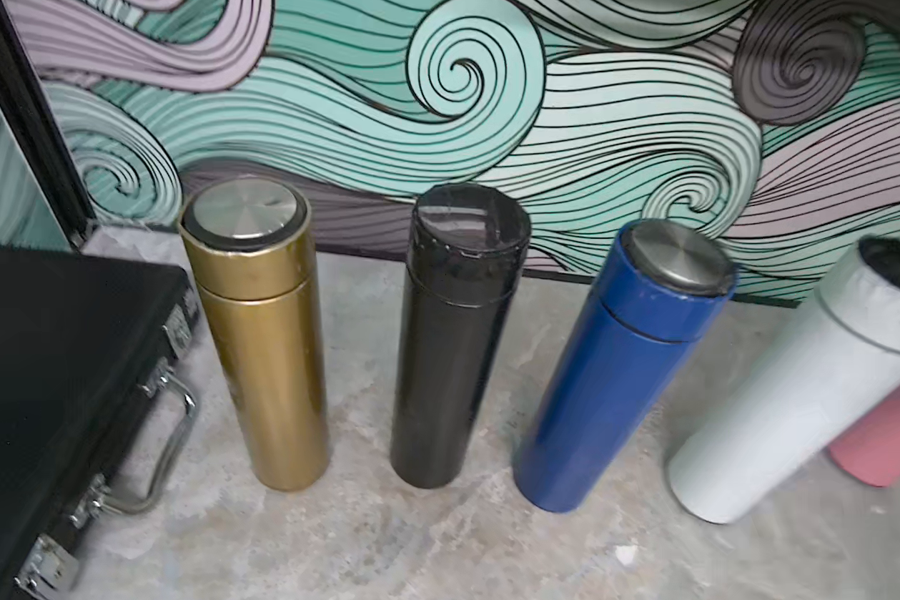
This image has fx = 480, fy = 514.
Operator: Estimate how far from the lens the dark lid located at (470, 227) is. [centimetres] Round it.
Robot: 24 centimetres
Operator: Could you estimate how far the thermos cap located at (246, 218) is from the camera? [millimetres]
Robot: 231 millimetres
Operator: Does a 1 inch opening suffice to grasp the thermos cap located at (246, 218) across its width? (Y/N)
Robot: N
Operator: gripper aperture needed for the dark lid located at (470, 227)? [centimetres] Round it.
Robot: 6 centimetres
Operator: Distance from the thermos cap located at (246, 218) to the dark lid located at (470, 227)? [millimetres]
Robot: 109 millimetres
